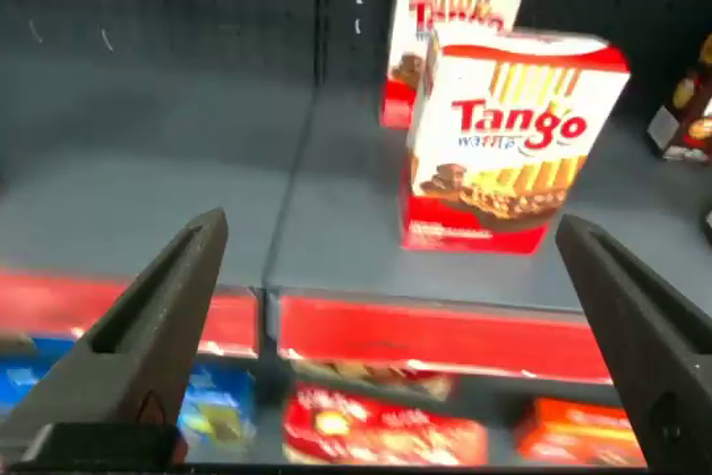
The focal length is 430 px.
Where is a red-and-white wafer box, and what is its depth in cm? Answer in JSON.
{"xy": [520, 90], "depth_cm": 21.8}
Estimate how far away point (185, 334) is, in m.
0.093
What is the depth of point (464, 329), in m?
0.268
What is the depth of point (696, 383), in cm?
7.1
